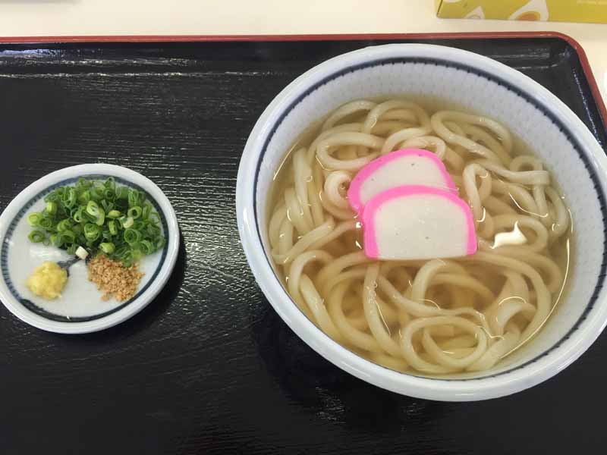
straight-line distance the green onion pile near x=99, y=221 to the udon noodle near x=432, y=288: 18.3 cm
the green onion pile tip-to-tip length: 7.2 cm
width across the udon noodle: 15.7 cm
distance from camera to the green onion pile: 41.9 cm
